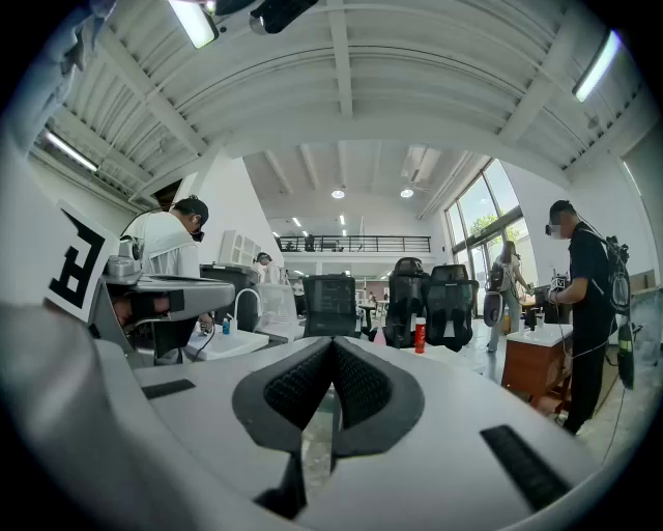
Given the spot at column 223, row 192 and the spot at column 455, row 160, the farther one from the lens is the spot at column 455, row 160.
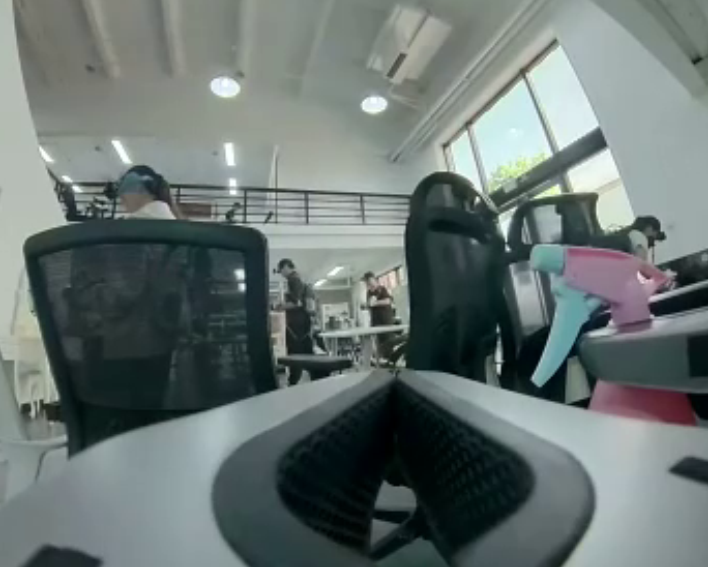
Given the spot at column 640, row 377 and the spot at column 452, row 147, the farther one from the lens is the spot at column 452, row 147.
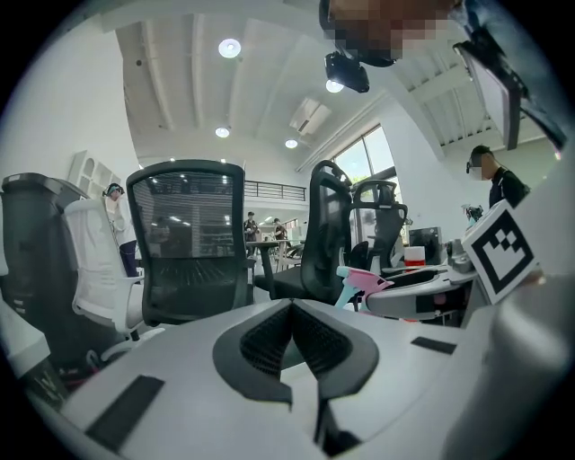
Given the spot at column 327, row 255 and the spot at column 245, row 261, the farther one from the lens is the spot at column 327, row 255.
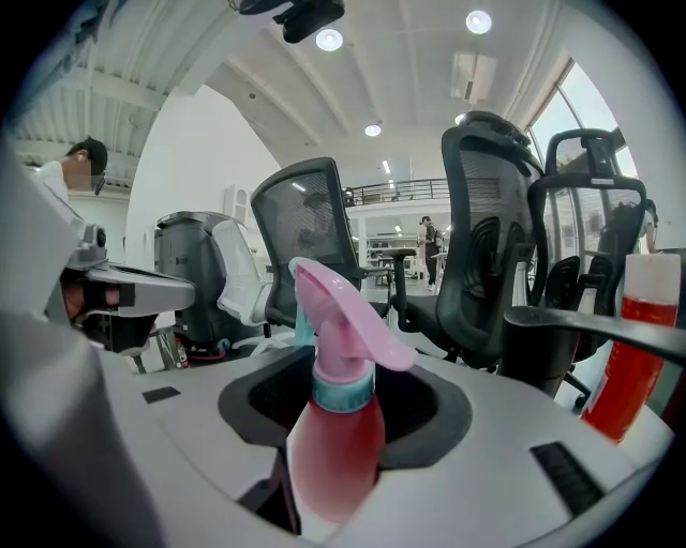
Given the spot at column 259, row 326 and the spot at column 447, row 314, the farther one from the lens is the spot at column 259, row 326.
